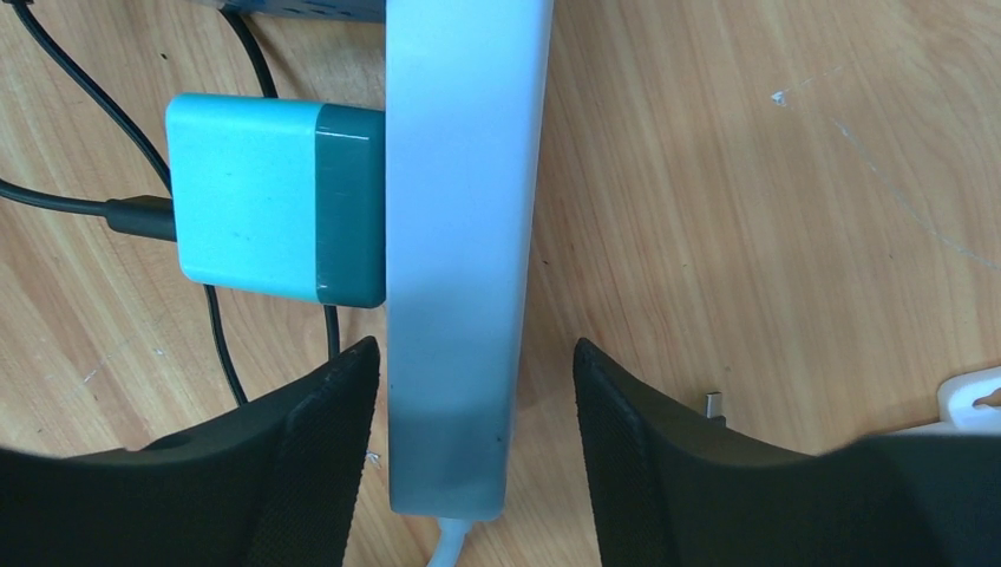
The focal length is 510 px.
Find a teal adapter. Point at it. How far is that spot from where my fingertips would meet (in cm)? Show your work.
Where the fingertips would meet: at (475, 347), depth ≈ 14.9 cm
Teal adapter: at (276, 160), depth ≈ 9.7 cm
Forward = object depth - fingertip depth = 9.7 - 14.9 = -5.2 cm
Right of the fingertips ≈ -3.6 cm
Down from the fingertips ≈ -4.3 cm
Straight-line distance = √(forward² + right² + down²) = √((-5.2)² + (-3.6)² + (-4.3)²) = 7.6 cm
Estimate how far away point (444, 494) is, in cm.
11.8
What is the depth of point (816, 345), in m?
0.143
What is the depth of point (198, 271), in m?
0.107
